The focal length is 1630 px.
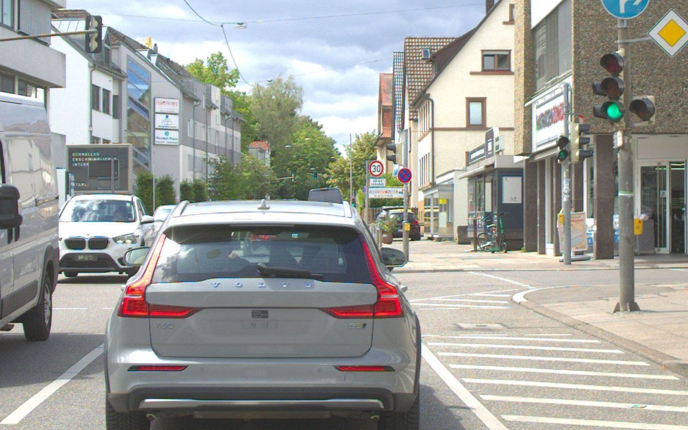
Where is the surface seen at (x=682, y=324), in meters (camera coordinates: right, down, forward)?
(3.75, 1.21, 18.15)

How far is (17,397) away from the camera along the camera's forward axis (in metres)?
12.1

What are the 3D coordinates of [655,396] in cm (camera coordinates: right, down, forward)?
(239, 138, 1257)

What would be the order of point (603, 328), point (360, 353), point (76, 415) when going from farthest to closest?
point (603, 328) → point (76, 415) → point (360, 353)

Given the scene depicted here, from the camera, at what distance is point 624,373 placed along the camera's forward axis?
46.6 ft

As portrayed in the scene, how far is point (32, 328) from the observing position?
1562 centimetres

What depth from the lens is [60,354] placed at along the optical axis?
15407 mm

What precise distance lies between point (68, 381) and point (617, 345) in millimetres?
6035

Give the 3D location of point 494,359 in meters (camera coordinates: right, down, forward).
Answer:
(1.41, 1.34, 15.23)

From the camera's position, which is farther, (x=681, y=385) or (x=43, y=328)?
(x=43, y=328)

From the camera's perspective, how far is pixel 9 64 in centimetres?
6363

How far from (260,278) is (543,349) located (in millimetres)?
5903

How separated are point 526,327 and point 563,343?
7.07ft

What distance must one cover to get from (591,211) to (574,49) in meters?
4.23

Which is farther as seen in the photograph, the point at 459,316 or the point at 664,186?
the point at 664,186

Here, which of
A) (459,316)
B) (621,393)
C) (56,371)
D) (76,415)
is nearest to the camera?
(76,415)

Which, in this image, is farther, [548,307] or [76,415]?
[548,307]

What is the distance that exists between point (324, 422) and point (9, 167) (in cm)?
637

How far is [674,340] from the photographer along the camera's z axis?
1657 centimetres

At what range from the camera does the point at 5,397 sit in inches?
474

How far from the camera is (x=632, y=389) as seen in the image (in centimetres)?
1313

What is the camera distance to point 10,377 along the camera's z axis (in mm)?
13508

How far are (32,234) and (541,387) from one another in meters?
4.91
